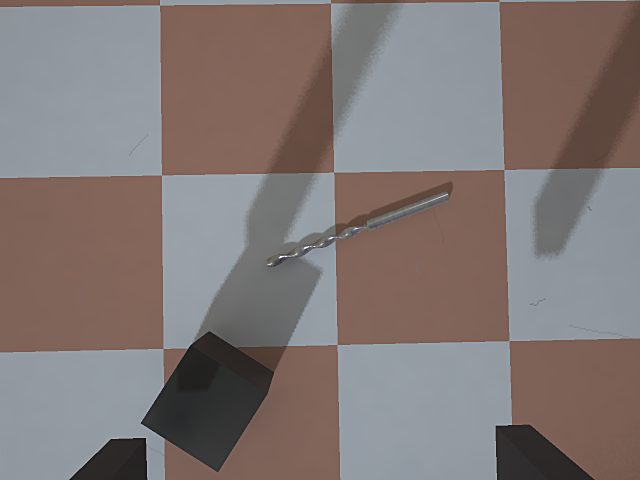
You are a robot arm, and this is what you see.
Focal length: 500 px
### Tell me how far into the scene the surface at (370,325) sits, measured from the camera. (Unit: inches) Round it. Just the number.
6

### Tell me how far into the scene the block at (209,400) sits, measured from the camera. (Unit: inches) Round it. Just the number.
5

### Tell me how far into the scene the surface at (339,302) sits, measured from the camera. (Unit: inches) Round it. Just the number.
6

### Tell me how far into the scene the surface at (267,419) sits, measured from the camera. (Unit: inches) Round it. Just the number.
6

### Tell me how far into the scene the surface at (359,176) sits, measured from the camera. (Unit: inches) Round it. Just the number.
6

